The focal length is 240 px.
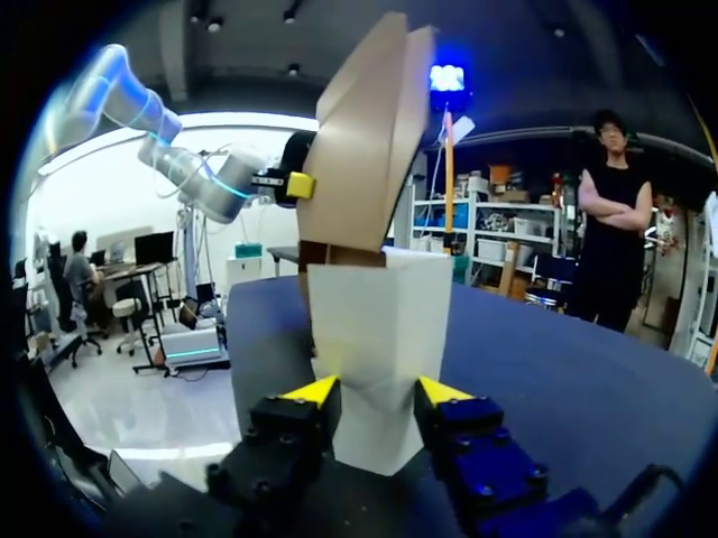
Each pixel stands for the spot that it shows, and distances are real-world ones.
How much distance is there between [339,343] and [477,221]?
10.451ft

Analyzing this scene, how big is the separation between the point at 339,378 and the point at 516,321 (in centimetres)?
46.0

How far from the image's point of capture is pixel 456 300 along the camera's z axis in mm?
571

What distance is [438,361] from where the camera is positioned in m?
0.123

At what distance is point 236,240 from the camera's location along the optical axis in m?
2.566

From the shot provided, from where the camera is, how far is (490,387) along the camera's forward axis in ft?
0.725

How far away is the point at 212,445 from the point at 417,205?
3981 millimetres

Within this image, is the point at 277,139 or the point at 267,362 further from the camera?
the point at 277,139

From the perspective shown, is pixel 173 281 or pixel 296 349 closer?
pixel 296 349

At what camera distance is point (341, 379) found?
0.108 meters

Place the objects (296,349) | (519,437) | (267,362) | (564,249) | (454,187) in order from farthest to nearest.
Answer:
1. (454,187)
2. (564,249)
3. (296,349)
4. (267,362)
5. (519,437)

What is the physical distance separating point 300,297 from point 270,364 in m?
0.292

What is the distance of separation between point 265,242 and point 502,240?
302.2 centimetres

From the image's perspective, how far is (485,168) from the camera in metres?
2.897

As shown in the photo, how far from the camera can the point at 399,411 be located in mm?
103

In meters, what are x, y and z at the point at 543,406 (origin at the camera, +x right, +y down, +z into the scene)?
(0.176, 0.123, 0.176)

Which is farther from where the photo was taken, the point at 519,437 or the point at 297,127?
the point at 297,127

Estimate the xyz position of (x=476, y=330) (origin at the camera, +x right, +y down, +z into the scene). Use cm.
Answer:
(17.9, 7.4, 38.5)

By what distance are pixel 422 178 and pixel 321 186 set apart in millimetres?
4112

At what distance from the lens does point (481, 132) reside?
2.701 m

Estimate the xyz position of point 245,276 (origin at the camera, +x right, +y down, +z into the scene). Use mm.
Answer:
(-1539, -143, 2481)

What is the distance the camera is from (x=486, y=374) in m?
0.246

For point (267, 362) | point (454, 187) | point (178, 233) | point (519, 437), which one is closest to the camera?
point (519, 437)
